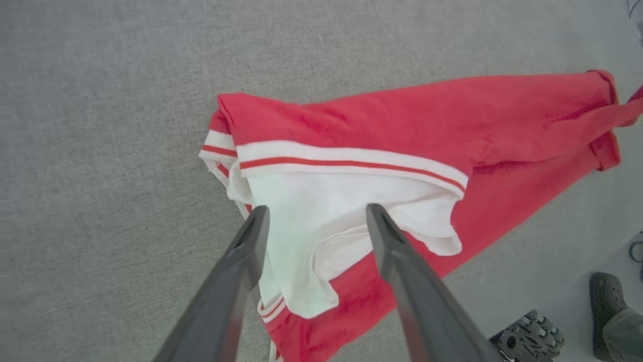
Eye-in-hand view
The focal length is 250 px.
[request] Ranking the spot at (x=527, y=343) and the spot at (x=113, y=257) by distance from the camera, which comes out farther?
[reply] The spot at (x=527, y=343)
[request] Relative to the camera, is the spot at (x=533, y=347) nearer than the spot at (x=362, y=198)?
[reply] No
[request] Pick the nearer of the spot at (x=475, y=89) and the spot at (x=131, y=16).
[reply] The spot at (x=131, y=16)
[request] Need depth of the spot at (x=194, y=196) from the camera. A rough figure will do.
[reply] About 0.16 metres
